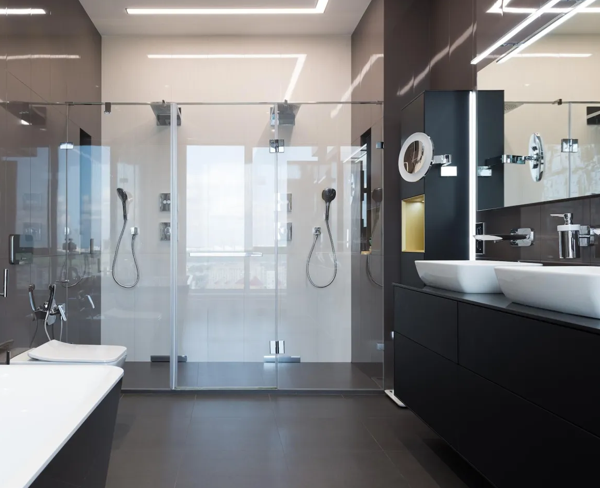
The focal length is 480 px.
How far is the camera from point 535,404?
157cm

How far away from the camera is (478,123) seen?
9.92ft

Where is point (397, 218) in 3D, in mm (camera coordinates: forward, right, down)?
(3666, 747, -197)

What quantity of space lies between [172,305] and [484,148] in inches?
96.8

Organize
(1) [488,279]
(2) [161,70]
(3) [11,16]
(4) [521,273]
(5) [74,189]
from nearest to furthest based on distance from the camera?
(4) [521,273]
(1) [488,279]
(3) [11,16]
(5) [74,189]
(2) [161,70]

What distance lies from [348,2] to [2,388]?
3693mm

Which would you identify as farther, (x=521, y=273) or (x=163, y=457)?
(x=163, y=457)

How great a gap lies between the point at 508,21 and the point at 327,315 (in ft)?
7.53

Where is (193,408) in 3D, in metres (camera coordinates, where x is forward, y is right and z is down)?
(3.26, -0.73, 1.12)

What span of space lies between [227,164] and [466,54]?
1831 millimetres

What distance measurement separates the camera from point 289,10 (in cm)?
405

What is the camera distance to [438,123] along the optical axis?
3064 mm

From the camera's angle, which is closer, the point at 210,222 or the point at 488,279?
the point at 488,279

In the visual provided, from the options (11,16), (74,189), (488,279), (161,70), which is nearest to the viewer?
(488,279)

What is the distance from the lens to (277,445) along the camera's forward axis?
8.70 feet

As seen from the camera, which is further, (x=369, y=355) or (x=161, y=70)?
(x=161, y=70)

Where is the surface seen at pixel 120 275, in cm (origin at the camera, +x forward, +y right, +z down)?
(358, -135, 24)

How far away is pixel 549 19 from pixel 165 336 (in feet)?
10.4

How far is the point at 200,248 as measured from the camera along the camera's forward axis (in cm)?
364

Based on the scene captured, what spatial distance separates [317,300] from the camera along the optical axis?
371cm

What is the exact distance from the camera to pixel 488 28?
2886 millimetres

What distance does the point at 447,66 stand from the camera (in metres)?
3.38

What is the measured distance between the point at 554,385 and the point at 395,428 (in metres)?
1.61
